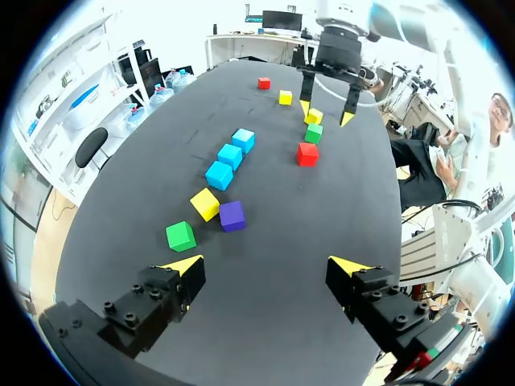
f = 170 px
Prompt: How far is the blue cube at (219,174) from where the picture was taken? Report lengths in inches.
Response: The camera sees the blue cube at (219,174) at a depth of 9.6 inches.

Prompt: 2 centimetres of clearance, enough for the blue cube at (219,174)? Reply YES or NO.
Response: NO

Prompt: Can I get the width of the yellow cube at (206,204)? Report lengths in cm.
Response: To fit around the yellow cube at (206,204), the fingers should spread 3.0 centimetres.

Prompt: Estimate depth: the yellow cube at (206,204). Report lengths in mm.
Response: The yellow cube at (206,204) has a depth from the camera of 218 millimetres.

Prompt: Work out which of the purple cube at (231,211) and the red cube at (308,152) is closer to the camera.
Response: The nearer to the camera, of the purple cube at (231,211) and the red cube at (308,152), is the purple cube.

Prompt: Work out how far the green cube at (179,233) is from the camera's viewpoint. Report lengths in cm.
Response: Measured from the camera, the green cube at (179,233) is 19.7 centimetres away.

